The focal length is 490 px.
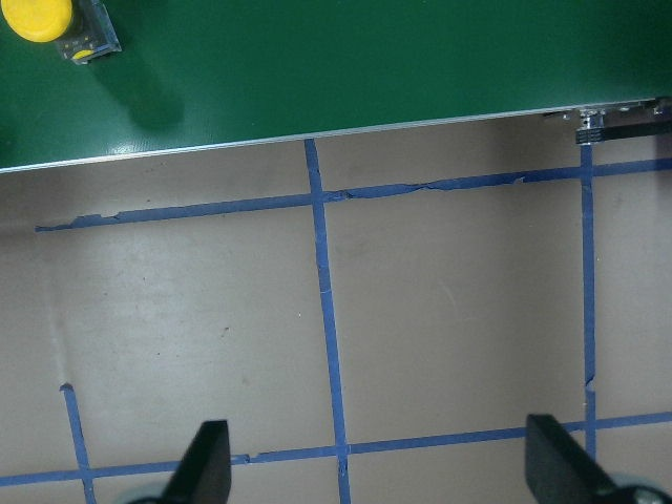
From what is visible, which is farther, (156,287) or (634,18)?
(156,287)

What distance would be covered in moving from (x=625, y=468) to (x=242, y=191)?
45.0 centimetres

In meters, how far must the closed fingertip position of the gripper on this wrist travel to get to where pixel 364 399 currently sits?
0.306

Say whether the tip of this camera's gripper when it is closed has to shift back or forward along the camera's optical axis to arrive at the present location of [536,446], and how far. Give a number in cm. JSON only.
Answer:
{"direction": "back", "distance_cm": 2.4}

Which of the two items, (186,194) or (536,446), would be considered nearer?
(536,446)

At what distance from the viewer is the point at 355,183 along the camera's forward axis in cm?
42.4

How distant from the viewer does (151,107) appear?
1.120 ft

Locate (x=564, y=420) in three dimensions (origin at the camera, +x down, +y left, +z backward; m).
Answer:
(0.160, -0.214, -0.462)

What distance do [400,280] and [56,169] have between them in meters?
0.314

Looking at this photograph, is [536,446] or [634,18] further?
[634,18]

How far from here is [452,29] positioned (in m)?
0.338

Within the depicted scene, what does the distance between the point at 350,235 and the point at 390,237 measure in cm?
3.5

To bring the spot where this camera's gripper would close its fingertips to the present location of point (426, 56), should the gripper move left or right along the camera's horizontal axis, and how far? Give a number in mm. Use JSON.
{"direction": "right", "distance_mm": 50}

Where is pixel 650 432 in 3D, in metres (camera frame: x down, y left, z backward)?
(0.173, -0.299, -0.465)

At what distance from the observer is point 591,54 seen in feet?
1.120

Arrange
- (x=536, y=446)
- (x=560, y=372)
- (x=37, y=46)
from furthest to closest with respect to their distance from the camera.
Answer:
(x=560, y=372) → (x=37, y=46) → (x=536, y=446)

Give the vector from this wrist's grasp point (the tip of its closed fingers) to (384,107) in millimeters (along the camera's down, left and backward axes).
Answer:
(-159, -21, -184)

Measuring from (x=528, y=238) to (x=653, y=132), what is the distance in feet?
0.407

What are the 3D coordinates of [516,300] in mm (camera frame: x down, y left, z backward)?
(44, -161, -443)

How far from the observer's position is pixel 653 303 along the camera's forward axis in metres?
0.445

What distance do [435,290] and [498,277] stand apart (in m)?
0.058

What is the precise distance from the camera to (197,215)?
1.401ft

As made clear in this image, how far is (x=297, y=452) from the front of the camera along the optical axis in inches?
18.24

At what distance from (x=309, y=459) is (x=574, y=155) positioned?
0.367m

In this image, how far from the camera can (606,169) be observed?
0.425 meters

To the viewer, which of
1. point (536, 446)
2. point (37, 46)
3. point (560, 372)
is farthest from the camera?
point (560, 372)

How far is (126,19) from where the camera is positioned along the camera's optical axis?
0.333m
